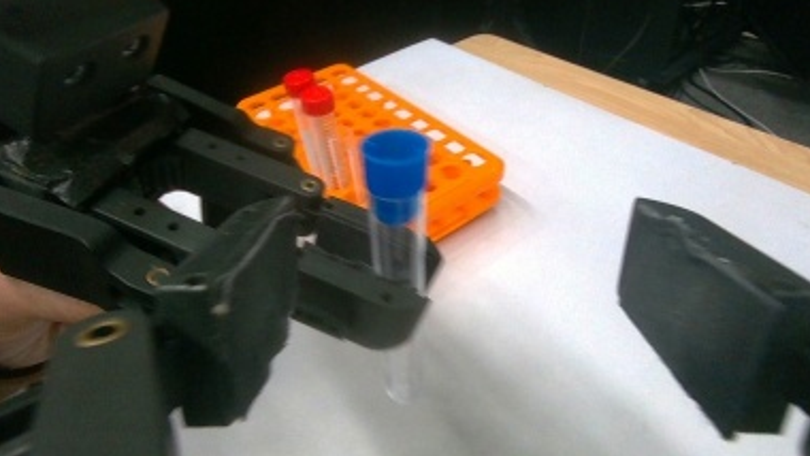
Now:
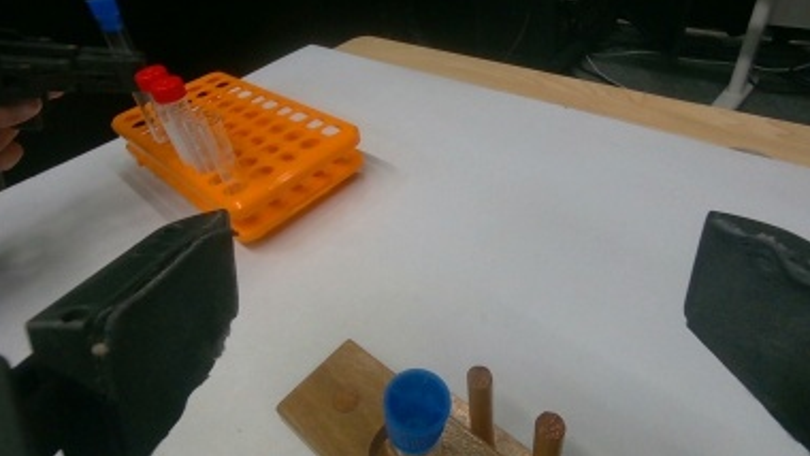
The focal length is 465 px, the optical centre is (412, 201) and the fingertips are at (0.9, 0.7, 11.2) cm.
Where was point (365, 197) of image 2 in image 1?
[498, 238]
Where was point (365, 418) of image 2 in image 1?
out of view
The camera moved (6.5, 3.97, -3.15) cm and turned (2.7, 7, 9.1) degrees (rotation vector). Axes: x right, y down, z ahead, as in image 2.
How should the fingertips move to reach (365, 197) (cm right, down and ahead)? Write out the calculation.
In image 1: (498, 238)
Lens distortion: small
With the camera's turn undone = (498, 238) rotated by (-2.7, -7, -9.1) degrees = (447, 250)
Parallax in x = 447 − 365 = 82 px
Pixels from centre = 447 − 412 = 35 px
Depth = (focal length × move right − pixels from centre × move ahead) ÷ parallax = (465 × 6.5 − 35 × (-3.15)) ÷ 82 = (3022.5 − (-110.25)) ÷ 82 = 3132.75 ÷ 82 = 38.2 cm
Right of the camera = (x − centre x) × depth ÷ focal length = (365 − 412) × 38.2 ÷ 465 = -3.9 cm
Down from the camera = (y − centre y) × depth ÷ focal length = (197 − 201) × 38.2 ÷ 465 = -0.3 cm
Offset = (right, down, depth) − fingertips = (-3.9, -0.3, 38.2) − (0.9, 0.7, 11.2) = (-4.8, -1.0, 27.0) cm
Between the fingers? no
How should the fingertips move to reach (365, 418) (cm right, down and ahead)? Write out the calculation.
In image 1: out of view, so can't triangulate
Depth ≈ 14.9 cm
Right of the camera = (x − centre x) × depth ÷ focal length = (365 − 412) × 14.9 ÷ 465 = -1.5 cm
Down from the camera = (y − centre y) × depth ÷ focal length = (418 − 201) × 14.9 ÷ 465 = 7.0 cm
Offset = (right, down, depth) − fingertips = (-1.5, 7.0, 14.9) − (0.9, 0.7, 11.2) = (-2.4, 6.3, 3.7) cm
Between the fingers? no
